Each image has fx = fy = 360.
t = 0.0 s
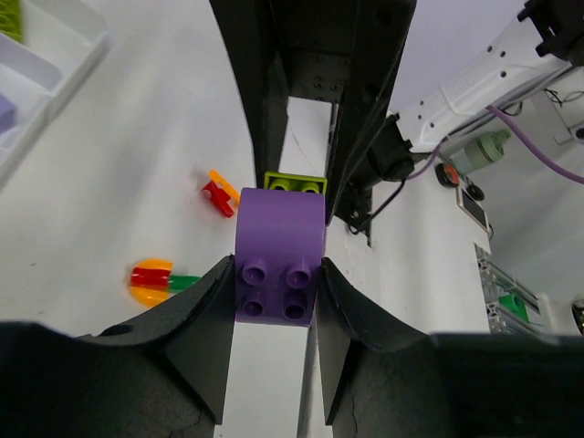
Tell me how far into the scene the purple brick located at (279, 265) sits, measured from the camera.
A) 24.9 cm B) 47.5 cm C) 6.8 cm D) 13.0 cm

D

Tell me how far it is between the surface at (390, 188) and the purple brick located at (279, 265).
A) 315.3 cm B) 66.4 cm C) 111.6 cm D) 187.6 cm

B

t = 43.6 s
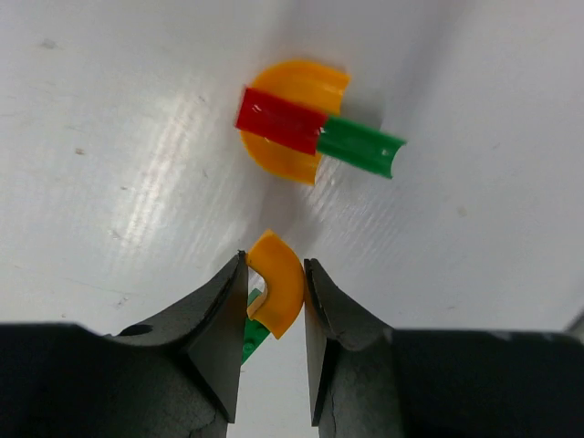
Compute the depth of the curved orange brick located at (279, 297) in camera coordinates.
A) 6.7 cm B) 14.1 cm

B

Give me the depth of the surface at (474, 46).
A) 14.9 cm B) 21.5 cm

A

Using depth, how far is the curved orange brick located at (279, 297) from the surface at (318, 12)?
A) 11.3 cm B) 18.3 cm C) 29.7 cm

A

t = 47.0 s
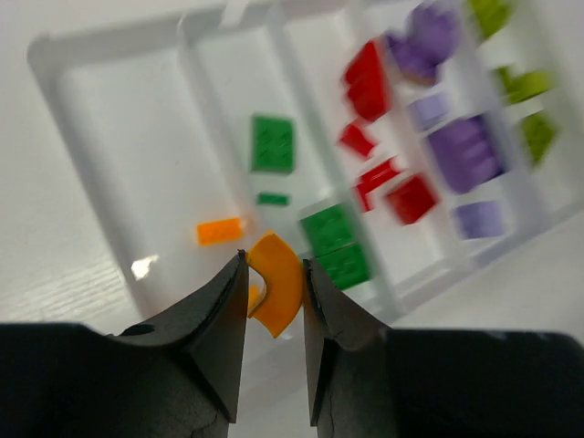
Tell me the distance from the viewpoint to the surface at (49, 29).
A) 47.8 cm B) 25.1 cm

B

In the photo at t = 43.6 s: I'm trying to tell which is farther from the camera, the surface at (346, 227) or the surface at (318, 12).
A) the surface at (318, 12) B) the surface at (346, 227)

B

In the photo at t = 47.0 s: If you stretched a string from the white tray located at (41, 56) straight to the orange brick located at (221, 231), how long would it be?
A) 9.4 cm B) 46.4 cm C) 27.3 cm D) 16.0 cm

D

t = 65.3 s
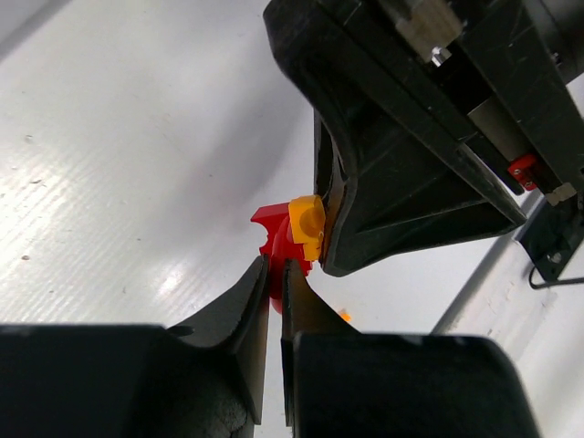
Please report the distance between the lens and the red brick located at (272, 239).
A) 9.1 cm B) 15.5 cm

B

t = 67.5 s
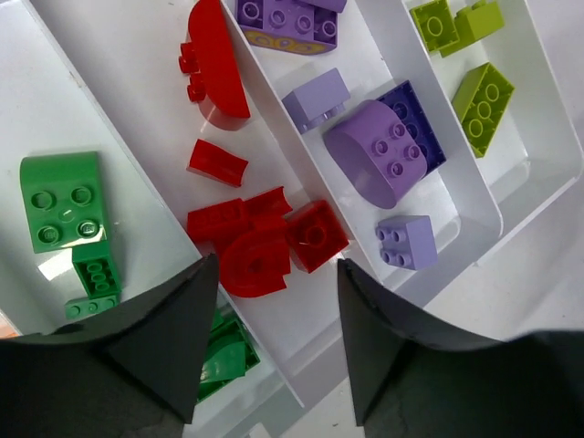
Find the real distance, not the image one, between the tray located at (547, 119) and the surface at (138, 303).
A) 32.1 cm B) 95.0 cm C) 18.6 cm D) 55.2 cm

A

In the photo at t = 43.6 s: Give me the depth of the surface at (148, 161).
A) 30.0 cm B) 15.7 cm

B

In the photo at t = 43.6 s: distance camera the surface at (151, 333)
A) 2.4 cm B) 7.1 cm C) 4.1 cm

B

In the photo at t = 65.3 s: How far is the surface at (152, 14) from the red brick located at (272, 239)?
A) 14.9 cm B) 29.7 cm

A

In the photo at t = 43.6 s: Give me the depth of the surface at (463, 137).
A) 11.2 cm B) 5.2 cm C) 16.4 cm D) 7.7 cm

C

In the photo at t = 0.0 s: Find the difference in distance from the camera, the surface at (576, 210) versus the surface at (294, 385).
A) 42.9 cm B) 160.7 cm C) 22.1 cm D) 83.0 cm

D

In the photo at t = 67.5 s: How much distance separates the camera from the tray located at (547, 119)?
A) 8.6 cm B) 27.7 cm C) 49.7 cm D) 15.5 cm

B

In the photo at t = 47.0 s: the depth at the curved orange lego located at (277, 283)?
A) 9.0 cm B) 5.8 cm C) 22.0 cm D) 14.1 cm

D

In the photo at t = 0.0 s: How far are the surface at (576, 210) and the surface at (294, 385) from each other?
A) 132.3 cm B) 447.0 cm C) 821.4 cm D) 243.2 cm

A

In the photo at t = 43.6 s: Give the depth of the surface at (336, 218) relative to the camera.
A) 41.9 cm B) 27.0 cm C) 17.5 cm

C

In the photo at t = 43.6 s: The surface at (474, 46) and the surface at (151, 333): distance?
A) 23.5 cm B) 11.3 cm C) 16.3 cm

C

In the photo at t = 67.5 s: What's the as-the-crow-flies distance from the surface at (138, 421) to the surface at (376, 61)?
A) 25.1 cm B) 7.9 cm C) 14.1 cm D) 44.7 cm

A

